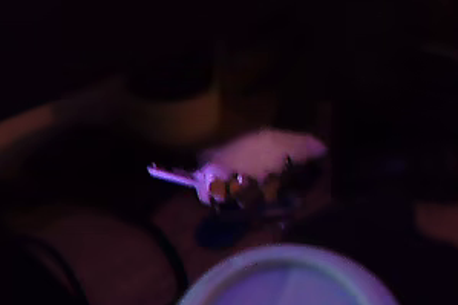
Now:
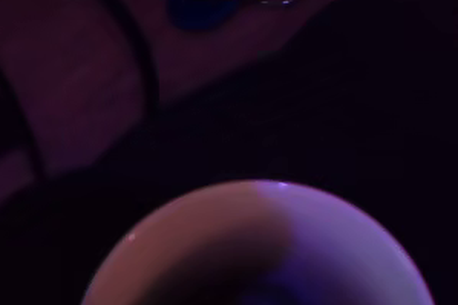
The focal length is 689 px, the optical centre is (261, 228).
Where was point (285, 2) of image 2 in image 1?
[280, 226]
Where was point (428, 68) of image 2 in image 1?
[381, 255]
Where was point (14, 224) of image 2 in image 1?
out of view
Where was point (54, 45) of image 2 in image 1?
[115, 263]
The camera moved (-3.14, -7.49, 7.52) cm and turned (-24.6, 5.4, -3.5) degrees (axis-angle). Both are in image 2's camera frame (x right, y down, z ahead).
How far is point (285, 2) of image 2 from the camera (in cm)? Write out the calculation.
Same point in image 1: (280, 226)
Lens distortion: small
Without the rotation = (280, 226) rotated by (24.6, -5.4, 3.5) degrees = (223, -91)
Disparity in y = -91 − 2 = -93 px
Pixels from centre = -91 − 228 = -319 px
Depth = (focal length × move down − pixels from centre × move ahead) ÷ disparity = (689 × (-7.49) − (-319) × 7.52) ÷ (-93) = (-5160.61 − (-2398.88)) ÷ (-93) = -2761.73 ÷ (-93) = 29.7 cm
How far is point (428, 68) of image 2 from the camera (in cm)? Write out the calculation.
Same point in image 1: (381, 255)
Lens distortion: small
Without the rotation = (381, 255) rotated by (24.6, -5.4, 3.5) degrees = (328, -48)
Disparity in y = -48 − 68 = -116 px
Pixels from centre = -48 − 228 = -276 px
Depth = (focal length × move down − pixels from centre × move ahead) ÷ disparity = (689 × (-7.49) − (-276) × 7.52) ÷ (-116) = (-5160.61 − (-2075.52)) ÷ (-116) = -3085.09 ÷ (-116) = 26.6 cm
